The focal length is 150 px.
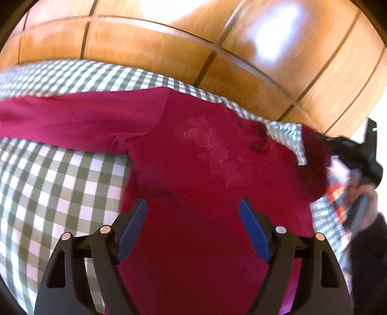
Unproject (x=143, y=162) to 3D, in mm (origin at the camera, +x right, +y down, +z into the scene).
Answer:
(-51, -1, 153)

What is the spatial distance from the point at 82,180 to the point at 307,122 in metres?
0.848

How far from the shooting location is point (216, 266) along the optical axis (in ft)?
0.399

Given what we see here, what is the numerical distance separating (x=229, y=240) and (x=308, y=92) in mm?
651

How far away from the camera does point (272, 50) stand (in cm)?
32.1

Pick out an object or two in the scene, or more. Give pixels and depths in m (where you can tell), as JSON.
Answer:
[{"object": "checked cloth", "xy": [61, 189]}, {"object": "maroon sweater", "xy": [208, 175], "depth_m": 0.187}]

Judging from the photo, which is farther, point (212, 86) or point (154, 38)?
point (212, 86)

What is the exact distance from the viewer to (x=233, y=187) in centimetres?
19.6

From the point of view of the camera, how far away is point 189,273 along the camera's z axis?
109 mm

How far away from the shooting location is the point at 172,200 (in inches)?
5.76

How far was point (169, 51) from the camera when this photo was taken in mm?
334

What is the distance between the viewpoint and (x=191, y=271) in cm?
11.0

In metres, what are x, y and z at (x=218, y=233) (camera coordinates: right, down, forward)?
(0.028, 0.076, 0.145)

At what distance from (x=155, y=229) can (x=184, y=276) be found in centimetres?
5.2

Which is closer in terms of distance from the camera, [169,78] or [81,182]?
[81,182]

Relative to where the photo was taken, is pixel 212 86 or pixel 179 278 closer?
pixel 179 278

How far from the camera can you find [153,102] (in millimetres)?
212

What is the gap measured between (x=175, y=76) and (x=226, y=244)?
438 mm
